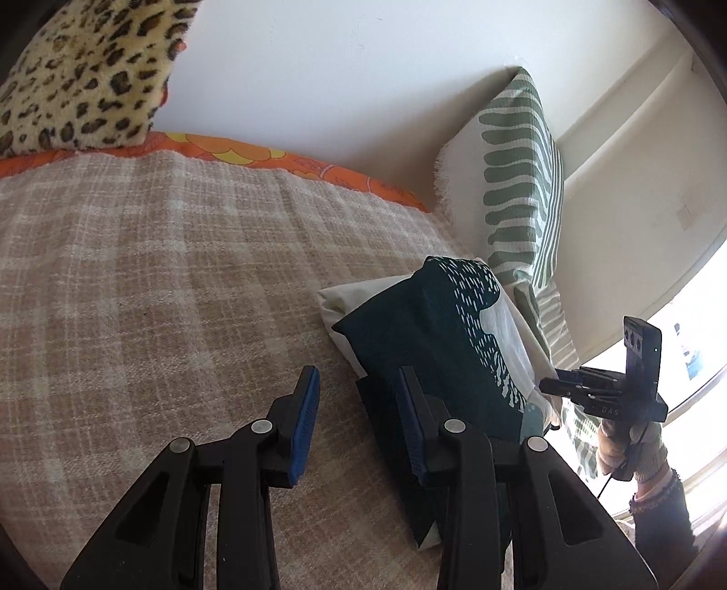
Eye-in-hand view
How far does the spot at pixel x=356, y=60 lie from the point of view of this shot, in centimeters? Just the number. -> 30.0
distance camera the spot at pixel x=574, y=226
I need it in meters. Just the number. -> 0.999
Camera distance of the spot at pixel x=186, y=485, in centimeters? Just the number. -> 5.0
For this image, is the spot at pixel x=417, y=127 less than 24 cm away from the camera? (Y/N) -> N
